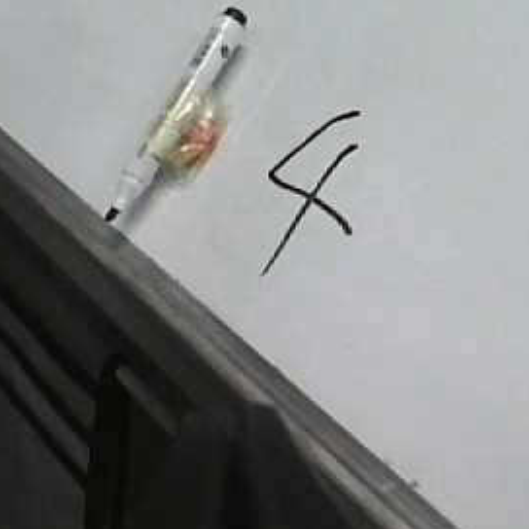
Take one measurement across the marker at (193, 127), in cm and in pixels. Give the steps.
Actual size ≈ 3.3 cm
Edges: (163, 109), (217, 142)
Apparent size = √((217 − 163)² + (142 − 109)²) = 63 px
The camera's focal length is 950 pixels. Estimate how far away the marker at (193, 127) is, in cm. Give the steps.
Distance from the camera = focal length × actual size / apparent size = 950 × 3.3 / 63 = 49.8 cm
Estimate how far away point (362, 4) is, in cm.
48.6
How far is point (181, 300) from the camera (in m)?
0.447
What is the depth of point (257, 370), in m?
0.406
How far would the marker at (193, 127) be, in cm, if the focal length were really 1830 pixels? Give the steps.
Distance from the camera = focal length × actual size / apparent size = 1830 × 3.3 / 63 = 95.9 cm
